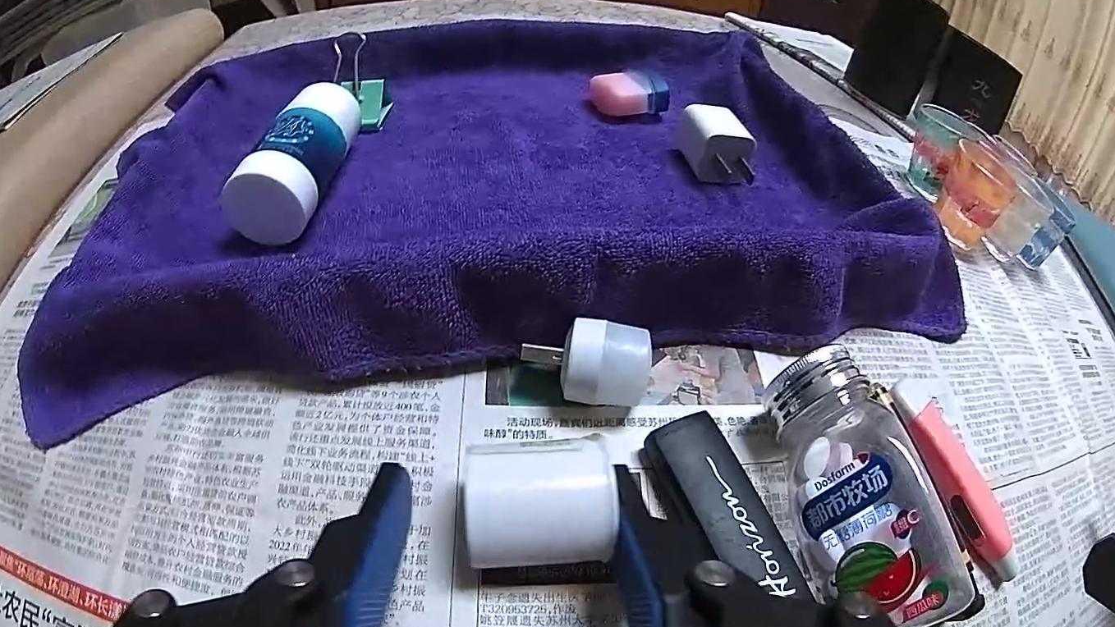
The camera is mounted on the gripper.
<question>To grab the white charger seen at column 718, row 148 from the side while staying clear of the white cylinder seen at column 536, row 503, approach from its right or left side, camera's view?
a: left b: right</question>
<answer>b</answer>
<question>From the camera's view, can you rule out the green binder clip being to the right of the white charger?
a: no b: yes</question>
<answer>b</answer>
<question>Drag the green binder clip horizontally toward the nearest side edge of the frame. Which of its sides is at the front, right or left?
a: left b: right</question>
<answer>a</answer>
